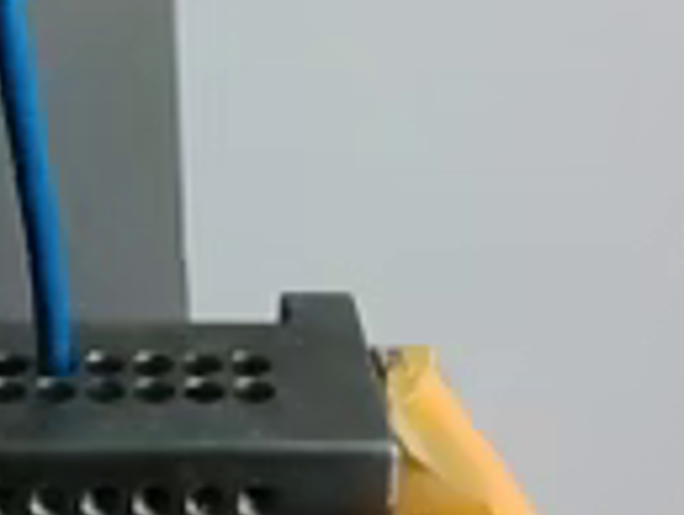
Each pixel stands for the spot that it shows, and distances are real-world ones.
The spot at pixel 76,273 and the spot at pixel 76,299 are 0.6 centimetres apart.
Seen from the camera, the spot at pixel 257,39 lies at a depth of 32.8 centimetres.
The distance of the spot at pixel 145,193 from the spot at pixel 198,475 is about 16.8 centimetres.
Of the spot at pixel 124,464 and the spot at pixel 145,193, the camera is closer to the spot at pixel 124,464.
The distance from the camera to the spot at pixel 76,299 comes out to 28.1 centimetres.
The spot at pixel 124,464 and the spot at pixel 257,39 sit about 22.7 centimetres from each other.
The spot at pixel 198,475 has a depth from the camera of 11.1 centimetres.
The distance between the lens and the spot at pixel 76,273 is 27.8 centimetres.
